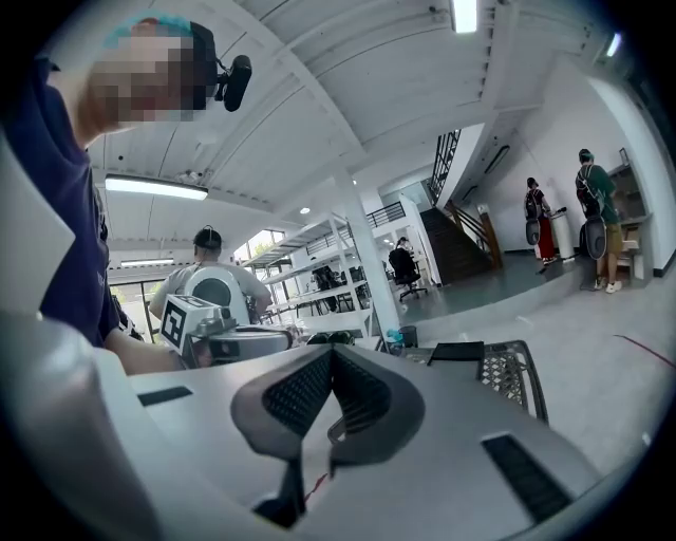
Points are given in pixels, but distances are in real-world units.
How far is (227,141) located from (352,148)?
1.636m

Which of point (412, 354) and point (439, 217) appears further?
point (439, 217)

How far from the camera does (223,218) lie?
8.881 ft

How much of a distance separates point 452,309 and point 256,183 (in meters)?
3.418

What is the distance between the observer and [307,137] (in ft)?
5.349

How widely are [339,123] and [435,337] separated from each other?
2.851m

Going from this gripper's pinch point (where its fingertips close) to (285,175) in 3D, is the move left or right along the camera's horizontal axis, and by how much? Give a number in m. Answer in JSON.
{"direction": "left", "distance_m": 0.777}

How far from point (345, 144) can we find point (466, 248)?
13.397 feet

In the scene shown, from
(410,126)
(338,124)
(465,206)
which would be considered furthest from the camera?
(465,206)

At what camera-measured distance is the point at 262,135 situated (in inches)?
54.77

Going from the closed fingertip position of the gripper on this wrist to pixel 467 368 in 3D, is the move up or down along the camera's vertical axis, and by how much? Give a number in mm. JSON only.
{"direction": "down", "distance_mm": 291}

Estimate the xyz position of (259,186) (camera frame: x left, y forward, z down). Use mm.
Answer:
(1223, 2242, -1298)

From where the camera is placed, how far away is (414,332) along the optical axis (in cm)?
179.5

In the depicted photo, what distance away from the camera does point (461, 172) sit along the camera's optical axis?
114.83 inches

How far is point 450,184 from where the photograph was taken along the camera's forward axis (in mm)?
3867

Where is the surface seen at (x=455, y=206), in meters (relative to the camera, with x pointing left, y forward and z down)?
(-4.095, 4.539, -2.109)

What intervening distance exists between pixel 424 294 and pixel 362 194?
6729mm

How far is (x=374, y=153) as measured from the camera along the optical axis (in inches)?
76.00

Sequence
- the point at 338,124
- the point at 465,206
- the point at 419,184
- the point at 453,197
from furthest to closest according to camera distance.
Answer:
the point at 419,184 > the point at 465,206 > the point at 453,197 > the point at 338,124

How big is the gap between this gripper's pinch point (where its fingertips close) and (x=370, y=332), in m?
1.919

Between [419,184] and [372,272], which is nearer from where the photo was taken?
[372,272]

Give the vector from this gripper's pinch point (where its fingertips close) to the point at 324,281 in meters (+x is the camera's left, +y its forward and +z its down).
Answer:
(0.262, 3.604, 0.264)

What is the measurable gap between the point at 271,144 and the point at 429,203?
8484mm

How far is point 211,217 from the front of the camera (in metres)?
2.507

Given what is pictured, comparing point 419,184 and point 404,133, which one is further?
point 419,184

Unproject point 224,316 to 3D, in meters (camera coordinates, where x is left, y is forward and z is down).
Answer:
(0.180, 0.222, 0.078)

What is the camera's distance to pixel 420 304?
259.9 cm
